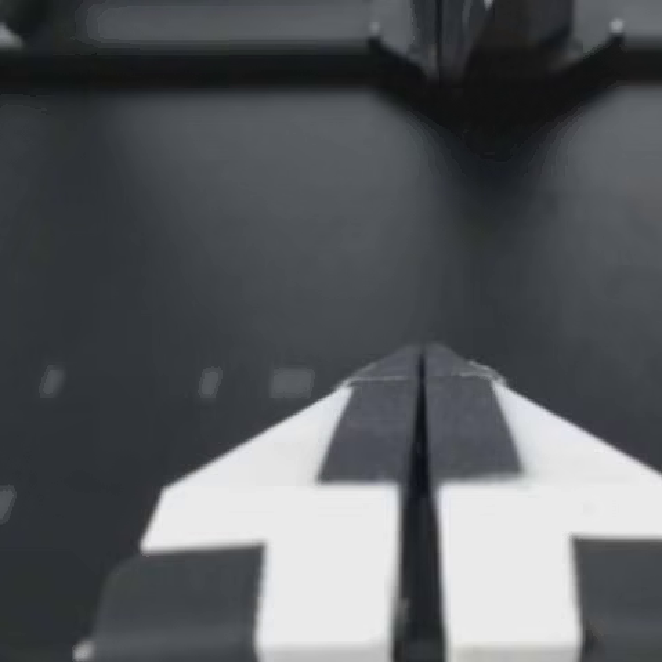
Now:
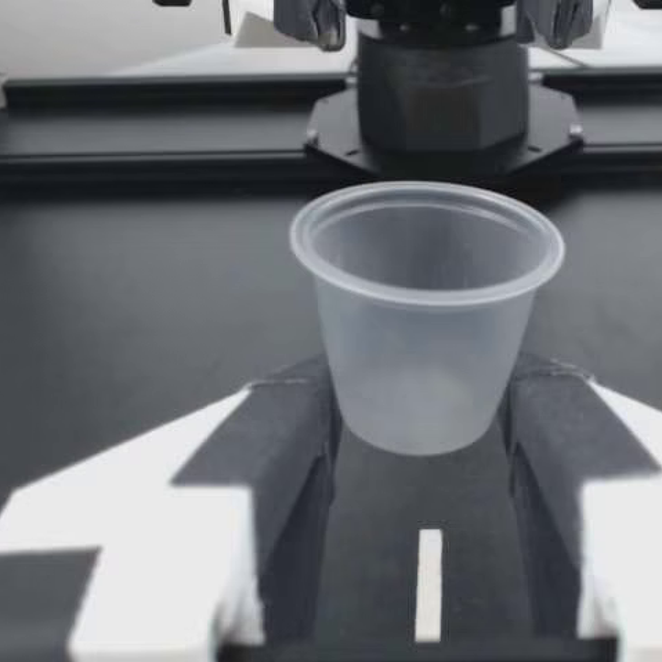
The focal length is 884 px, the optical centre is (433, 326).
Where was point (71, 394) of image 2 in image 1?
[200, 284]
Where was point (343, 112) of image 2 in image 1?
[403, 4]
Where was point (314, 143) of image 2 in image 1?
[378, 39]
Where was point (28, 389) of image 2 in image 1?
[165, 278]
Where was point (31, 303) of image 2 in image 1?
[150, 197]
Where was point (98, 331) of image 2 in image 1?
[212, 225]
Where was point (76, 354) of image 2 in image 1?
[197, 247]
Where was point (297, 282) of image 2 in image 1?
[373, 179]
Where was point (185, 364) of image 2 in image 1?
[288, 257]
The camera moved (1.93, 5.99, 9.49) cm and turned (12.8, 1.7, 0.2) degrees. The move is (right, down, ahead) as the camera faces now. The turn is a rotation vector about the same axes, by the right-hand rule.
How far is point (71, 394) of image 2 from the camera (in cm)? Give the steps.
In image 1: (200, 284)
Lens distortion: small
Corrected for the turn = (200, 284) rotated by (-12.8, -1.7, -0.2) degrees = (168, 485)
Shift in x = 168 − 71 = 97 px
Pixels from centre = 168 − 433 = -265 px
Depth = (focal length × move right − pixels from centre × move ahead) ÷ shift = (884 × 1.93 − (-265) × 9.49) ÷ 97 = (1706.12 − (-2514.85)) ÷ 97 = 4220.97 ÷ 97 = 43.5 cm
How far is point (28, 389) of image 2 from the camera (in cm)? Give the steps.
In image 1: (165, 278)
Lens distortion: small
Corrected for the turn = (165, 278) rotated by (-12.8, -1.7, -0.2) degrees = (132, 479)
Shift in x = 132 − 28 = 104 px
Pixels from centre = 132 − 433 = -301 px
Depth = (focal length × move right − pixels from centre × move ahead) ÷ shift = (884 × 1.93 − (-301) × 9.49) ÷ 104 = (1706.12 − (-2856.49)) ÷ 104 = 4562.61 ÷ 104 = 43.9 cm
